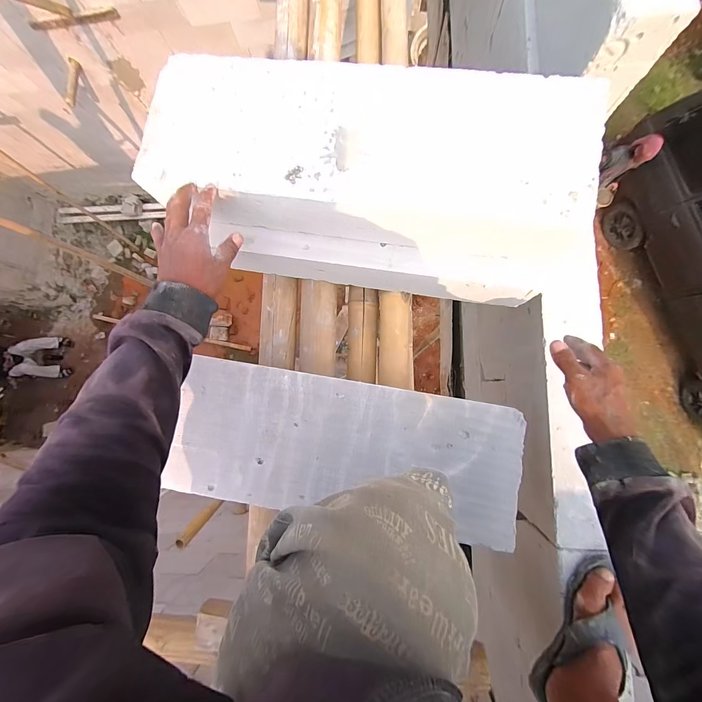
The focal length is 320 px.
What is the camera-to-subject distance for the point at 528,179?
0.378m

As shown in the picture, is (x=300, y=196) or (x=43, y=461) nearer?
(x=43, y=461)

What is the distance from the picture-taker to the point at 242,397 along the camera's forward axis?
1.550ft

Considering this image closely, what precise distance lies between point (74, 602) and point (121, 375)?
184 millimetres

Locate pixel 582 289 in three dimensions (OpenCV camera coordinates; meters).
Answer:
(0.416, -0.111, 0.572)

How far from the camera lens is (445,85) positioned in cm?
40.4

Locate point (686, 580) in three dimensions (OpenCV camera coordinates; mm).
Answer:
(277, 190, 262)

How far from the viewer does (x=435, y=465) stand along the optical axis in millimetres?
453

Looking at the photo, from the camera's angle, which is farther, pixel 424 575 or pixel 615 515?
pixel 615 515

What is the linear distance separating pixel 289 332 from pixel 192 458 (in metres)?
0.264

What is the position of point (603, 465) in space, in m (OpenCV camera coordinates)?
(0.277, 0.125, 0.348)

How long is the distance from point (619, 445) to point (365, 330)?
0.405 metres

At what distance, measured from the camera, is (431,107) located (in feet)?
1.337

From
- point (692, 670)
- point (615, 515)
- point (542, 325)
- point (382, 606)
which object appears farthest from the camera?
point (542, 325)

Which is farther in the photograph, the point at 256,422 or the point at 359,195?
the point at 256,422

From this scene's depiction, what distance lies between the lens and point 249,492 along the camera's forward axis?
45.4cm

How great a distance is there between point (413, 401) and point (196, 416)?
32.4 centimetres

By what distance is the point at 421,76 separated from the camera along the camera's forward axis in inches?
16.19

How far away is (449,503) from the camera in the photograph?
0.786 ft

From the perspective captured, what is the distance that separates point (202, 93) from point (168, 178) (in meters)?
0.129

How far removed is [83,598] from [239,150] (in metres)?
0.478

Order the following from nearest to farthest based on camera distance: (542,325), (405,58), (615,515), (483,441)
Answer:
1. (615,515)
2. (483,441)
3. (542,325)
4. (405,58)

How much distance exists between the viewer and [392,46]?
652 mm
